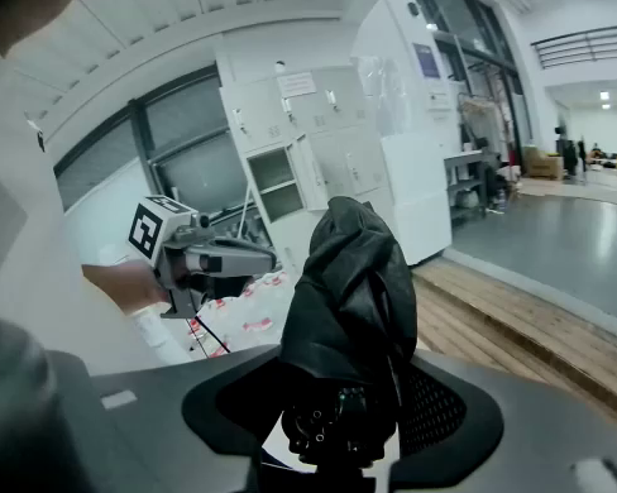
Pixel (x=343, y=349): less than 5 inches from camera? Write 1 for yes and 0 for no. 1
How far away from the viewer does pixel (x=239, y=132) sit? About 42.2 inches
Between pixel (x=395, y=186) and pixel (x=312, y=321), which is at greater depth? Pixel (x=395, y=186)
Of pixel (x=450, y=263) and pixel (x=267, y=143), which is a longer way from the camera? Pixel (x=450, y=263)
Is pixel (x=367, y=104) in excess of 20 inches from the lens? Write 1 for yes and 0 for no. 1
